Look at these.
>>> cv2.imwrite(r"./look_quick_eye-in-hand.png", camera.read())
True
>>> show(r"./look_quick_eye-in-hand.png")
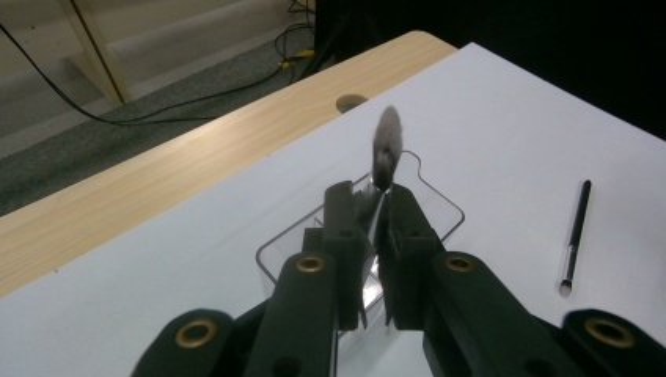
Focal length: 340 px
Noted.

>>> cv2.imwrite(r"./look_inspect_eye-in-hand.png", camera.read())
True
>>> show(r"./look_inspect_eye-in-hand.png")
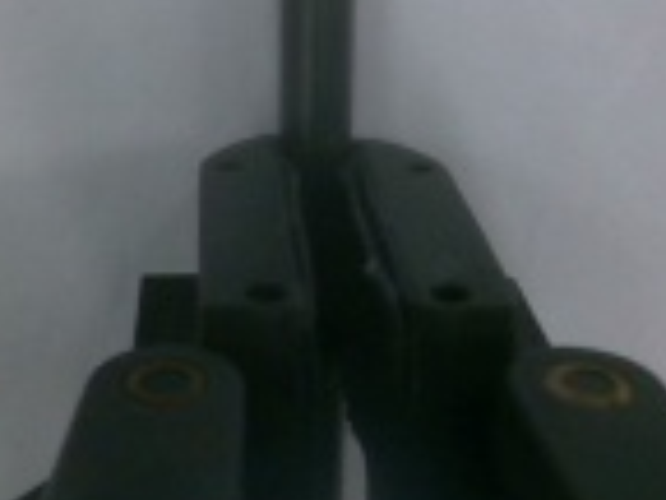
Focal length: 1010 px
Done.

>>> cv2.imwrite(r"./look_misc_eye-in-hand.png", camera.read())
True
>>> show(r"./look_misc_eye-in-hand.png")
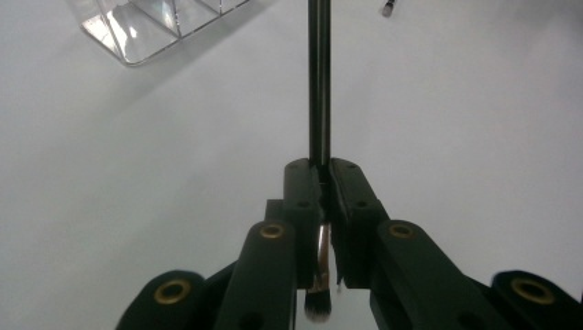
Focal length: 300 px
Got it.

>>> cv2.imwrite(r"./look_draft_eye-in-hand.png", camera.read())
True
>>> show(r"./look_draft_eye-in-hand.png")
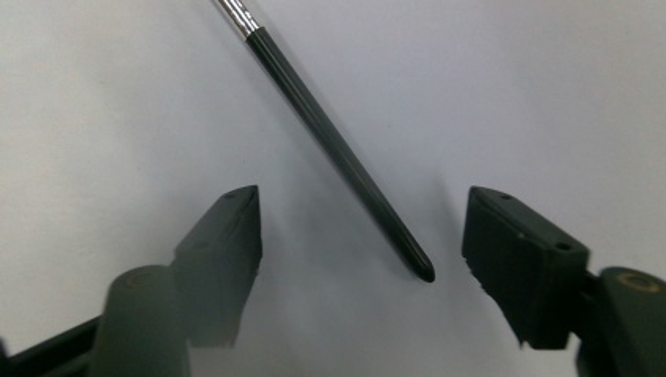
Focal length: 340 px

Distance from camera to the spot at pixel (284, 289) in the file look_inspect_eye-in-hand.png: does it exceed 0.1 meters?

no

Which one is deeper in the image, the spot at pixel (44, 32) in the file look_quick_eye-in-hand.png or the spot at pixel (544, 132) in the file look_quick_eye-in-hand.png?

the spot at pixel (44, 32) in the file look_quick_eye-in-hand.png

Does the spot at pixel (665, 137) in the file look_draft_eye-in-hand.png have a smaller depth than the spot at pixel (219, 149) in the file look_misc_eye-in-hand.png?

yes

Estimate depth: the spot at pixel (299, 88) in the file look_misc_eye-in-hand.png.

0.216 meters

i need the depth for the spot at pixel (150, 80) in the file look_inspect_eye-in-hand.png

0.103 meters

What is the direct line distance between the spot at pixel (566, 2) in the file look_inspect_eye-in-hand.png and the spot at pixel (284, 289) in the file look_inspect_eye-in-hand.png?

0.049 meters

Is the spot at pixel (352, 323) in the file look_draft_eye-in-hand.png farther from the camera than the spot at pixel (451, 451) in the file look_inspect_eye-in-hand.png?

yes

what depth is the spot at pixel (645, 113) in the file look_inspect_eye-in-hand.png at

0.108 meters

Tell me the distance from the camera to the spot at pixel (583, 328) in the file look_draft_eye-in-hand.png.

0.063 meters

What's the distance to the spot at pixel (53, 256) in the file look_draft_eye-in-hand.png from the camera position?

0.123 meters

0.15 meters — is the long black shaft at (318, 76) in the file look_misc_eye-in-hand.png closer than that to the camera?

yes

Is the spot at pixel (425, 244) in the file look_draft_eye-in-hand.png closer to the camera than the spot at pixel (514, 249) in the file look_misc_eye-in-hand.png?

yes

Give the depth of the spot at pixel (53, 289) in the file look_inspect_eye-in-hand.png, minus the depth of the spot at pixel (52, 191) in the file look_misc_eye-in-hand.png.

-0.046 meters

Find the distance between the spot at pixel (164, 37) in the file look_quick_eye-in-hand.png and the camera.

1.453 meters

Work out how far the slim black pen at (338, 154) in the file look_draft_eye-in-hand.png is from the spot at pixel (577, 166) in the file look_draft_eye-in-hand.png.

0.086 meters

